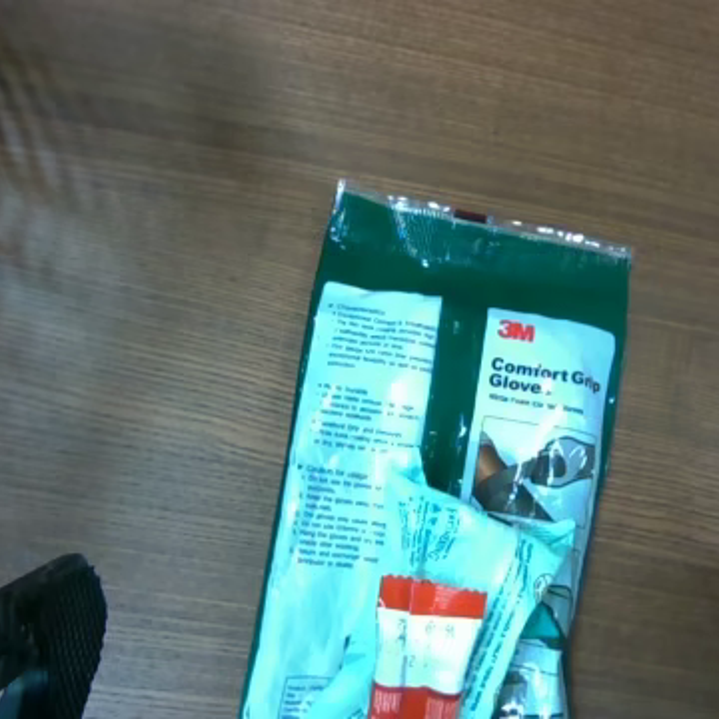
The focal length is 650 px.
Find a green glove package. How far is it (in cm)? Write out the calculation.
Position in the image: (460, 376)
Opposite edges: (289, 450), (595, 501)
Apparent span = √((595 - 289)² + (501 - 450)²) = 310 px
Physical span ≈ 12.6 cm
Distance = focal length × physical span / apparent span = 650 × 12.6 / 310 = 26.4 cm
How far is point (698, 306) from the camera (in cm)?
30.7
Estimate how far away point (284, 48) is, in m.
0.298
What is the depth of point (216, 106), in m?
0.289
